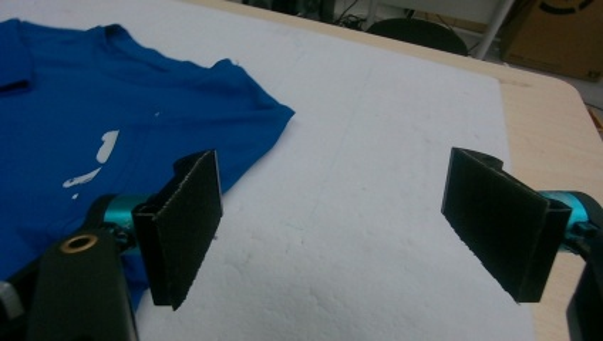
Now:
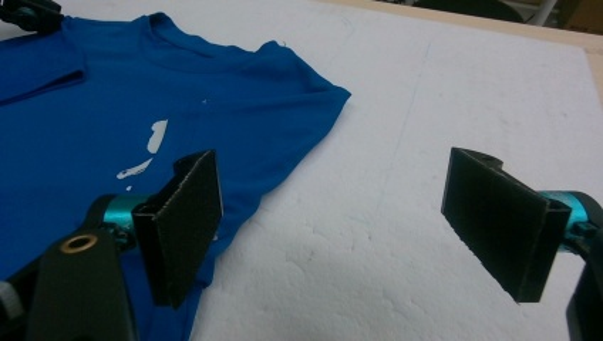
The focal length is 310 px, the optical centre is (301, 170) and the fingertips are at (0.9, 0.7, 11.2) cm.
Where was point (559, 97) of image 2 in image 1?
[475, 121]
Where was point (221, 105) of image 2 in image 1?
[173, 118]
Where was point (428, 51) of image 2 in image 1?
[370, 75]
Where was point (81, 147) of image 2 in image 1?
[26, 155]
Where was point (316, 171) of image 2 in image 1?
[258, 182]
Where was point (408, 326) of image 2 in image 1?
[329, 318]
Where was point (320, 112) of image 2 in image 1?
[266, 129]
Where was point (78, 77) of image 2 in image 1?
[26, 84]
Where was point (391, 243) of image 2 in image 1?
[321, 247]
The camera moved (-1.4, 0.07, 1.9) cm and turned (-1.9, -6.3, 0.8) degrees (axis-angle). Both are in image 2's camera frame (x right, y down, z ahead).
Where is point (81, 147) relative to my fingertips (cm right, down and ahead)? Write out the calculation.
In image 1: (26, 155)
Lens distortion: small
Corrected for the turn = (26, 155) rotated by (1.9, 6.3, -0.8) degrees = (81, 150)
Parallax in y = 150 - 147 = 3 px, too small to triangulate
Estimated depth ≈ 19.5 cm
Right of the camera = (x - centre x) × depth / focal length = (81 - 301) × 19.5 / 310 = -13.8 cm
Down from the camera = (y - centre y) × depth / focal length = (147 - 170) × 19.5 / 310 = -1.4 cm
Offset = (right, down, depth) - fingertips = (-13.8, -1.4, 19.5) - (0.9, 0.7, 11.2) = (-14.7, -2.1, 8.3) cm
Between the fingers? no
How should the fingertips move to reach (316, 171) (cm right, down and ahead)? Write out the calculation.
In image 1: (258, 182)
Lens distortion: small
Corrected for the turn = (258, 182) rotated by (1.9, 6.3, -0.8) degrees = (292, 172)
Parallax in x = 292 - 316 = -24 px
Pixels from centre = 292 - 301 = -9 px
Depth = (focal length × move right - pixels from centre × move ahead) / parallax = (310 × (-1.4) - (-9) × 1.9) / (-24) = (-434 - (-17.1)) / (-24) = -416.9 / (-24) = 17.4 cm
Right of the camera = (x - centre x) × depth / focal length = (316 - 301) × 17.4 / 310 = 0.8 cm
Down from the camera = (y - centre y) × depth / focal length = (171 - 170) × 17.4 / 310 = 0.1 cm
Offset = (right, down, depth) - fingertips = (0.8, 0.1, 17.4) - (0.9, 0.7, 11.2) = (-0.1, -0.6, 6.2) cm
Between the fingers? no
